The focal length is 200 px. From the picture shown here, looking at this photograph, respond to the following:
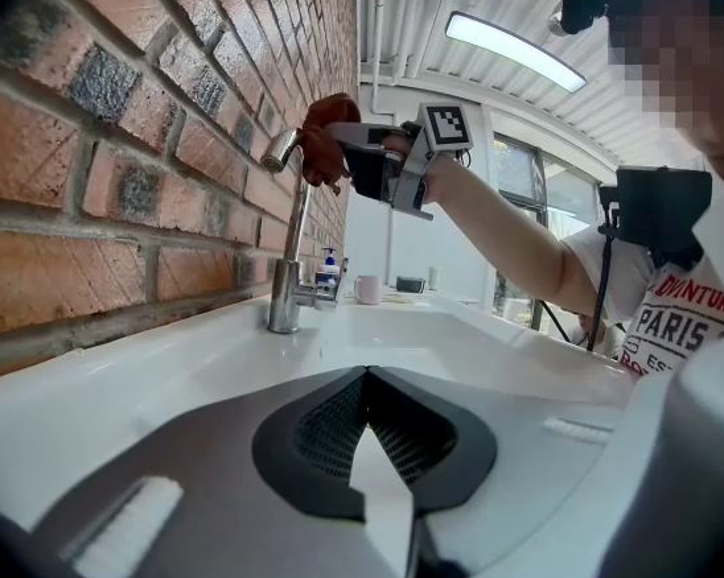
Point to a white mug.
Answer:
(367, 289)

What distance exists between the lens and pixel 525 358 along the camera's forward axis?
28.7 centimetres

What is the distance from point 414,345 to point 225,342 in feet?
1.65

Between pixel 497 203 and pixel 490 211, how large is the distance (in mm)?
15

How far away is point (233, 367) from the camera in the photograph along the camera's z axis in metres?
0.17

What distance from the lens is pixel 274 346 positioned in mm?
229

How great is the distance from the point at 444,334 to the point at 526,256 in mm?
385

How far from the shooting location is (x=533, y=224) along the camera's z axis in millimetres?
200

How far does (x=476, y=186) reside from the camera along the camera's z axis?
21.6 centimetres

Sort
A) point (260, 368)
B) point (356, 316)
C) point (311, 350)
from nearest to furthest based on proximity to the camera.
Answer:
point (260, 368)
point (311, 350)
point (356, 316)

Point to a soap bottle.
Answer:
[328, 269]

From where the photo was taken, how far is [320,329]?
1.034 feet

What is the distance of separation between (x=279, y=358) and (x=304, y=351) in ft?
0.11

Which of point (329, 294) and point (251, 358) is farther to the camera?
point (329, 294)

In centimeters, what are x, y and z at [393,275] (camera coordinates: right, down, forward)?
(23.0, -10.2, 145.9)

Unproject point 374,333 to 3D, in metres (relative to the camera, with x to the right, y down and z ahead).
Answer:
(0.037, 0.132, 0.588)

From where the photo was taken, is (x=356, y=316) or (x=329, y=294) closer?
(x=329, y=294)

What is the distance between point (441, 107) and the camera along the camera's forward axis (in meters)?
0.17

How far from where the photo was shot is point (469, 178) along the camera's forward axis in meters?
0.22
